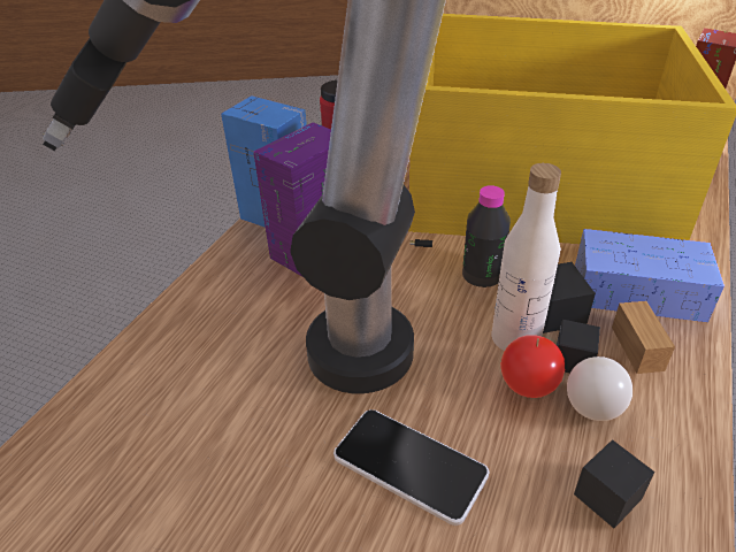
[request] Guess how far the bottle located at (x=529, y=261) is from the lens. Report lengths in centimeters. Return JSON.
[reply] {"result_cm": 65}
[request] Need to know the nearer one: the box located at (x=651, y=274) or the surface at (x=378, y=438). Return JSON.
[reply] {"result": "surface at (x=378, y=438)"}
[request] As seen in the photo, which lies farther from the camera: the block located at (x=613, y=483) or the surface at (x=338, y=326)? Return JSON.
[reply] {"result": "surface at (x=338, y=326)"}
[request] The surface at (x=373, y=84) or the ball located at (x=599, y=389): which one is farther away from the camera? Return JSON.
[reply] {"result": "ball located at (x=599, y=389)"}
